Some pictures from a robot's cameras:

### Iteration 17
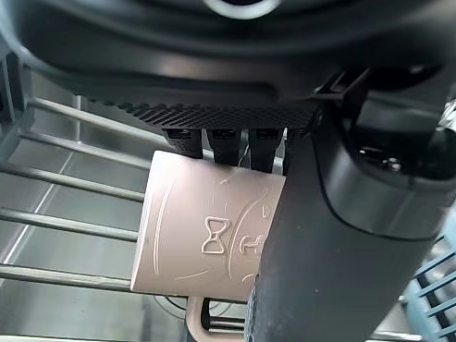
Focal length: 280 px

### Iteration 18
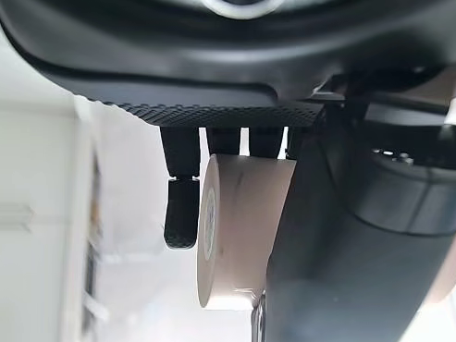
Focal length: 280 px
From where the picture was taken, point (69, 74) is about 6 cm away.
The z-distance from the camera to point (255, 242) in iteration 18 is 10 cm.
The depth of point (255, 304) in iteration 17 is 9 cm.
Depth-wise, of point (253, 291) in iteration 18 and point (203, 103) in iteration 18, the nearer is point (203, 103) in iteration 18.
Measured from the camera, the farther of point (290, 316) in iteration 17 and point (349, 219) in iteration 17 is point (290, 316) in iteration 17.
